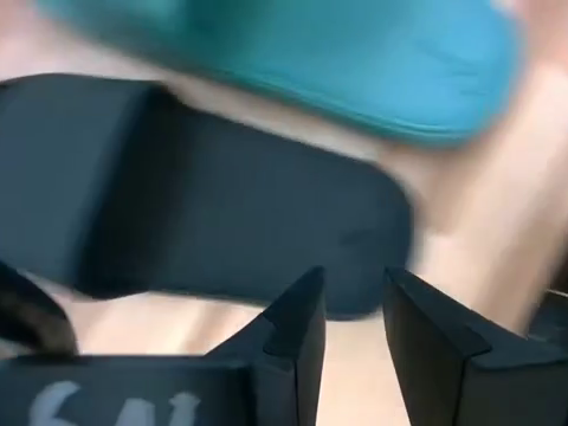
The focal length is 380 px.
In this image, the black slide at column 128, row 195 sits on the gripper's left.
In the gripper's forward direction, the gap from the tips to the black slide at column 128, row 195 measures five centimetres.
